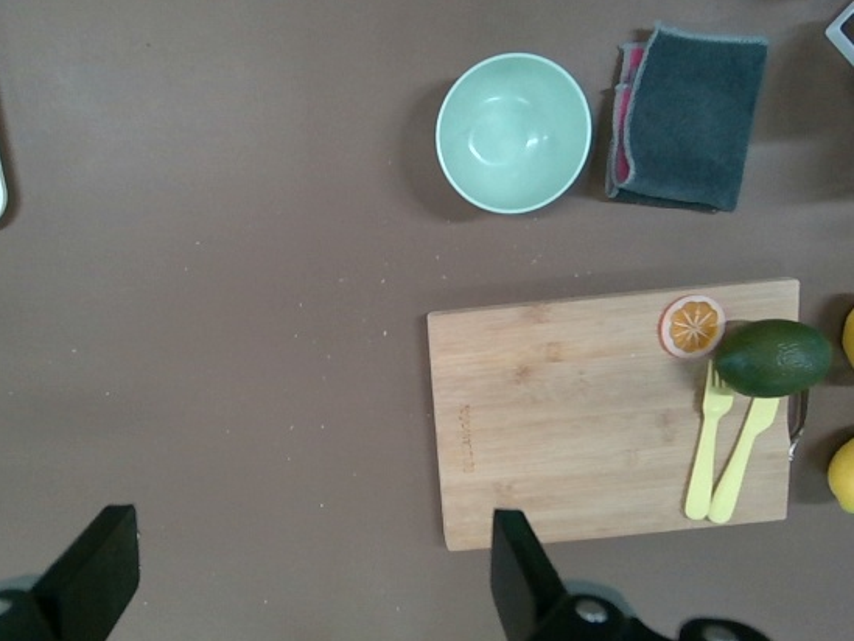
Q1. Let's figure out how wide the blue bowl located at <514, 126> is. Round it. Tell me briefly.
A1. Measured across, the blue bowl located at <514, 126> comes to 12 cm.

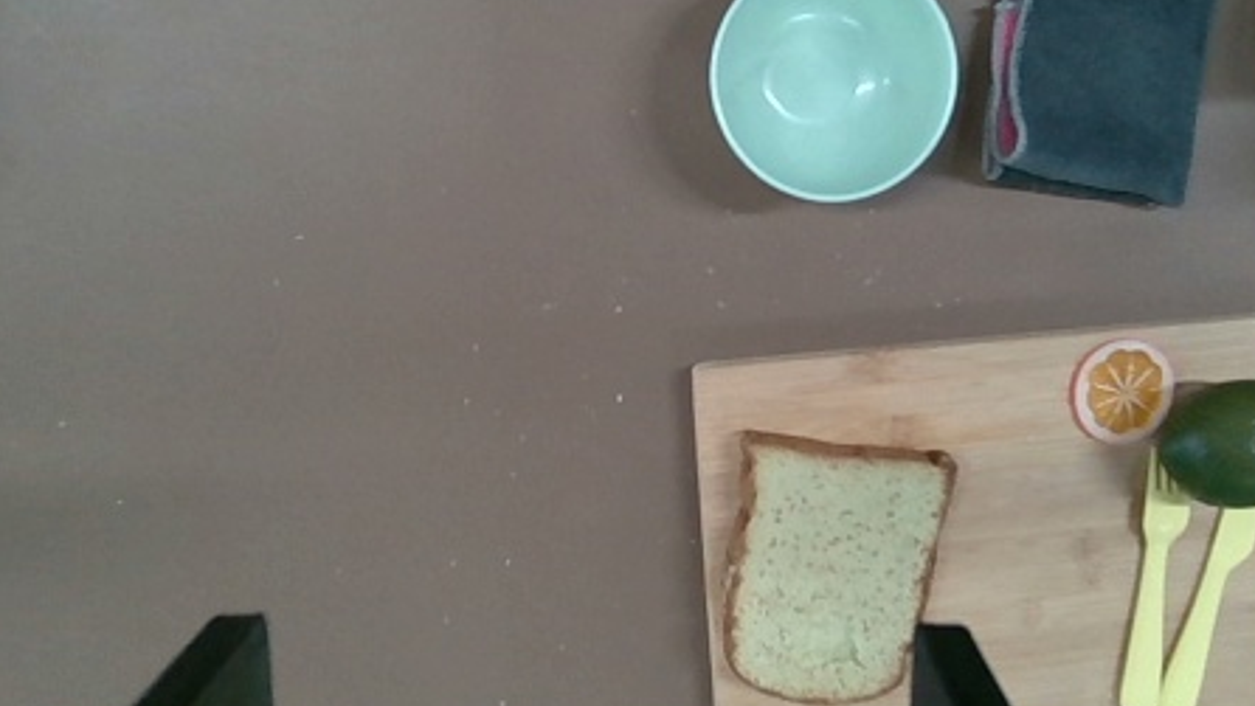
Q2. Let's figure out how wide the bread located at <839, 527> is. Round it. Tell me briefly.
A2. Measured across, the bread located at <839, 527> comes to 11 cm.

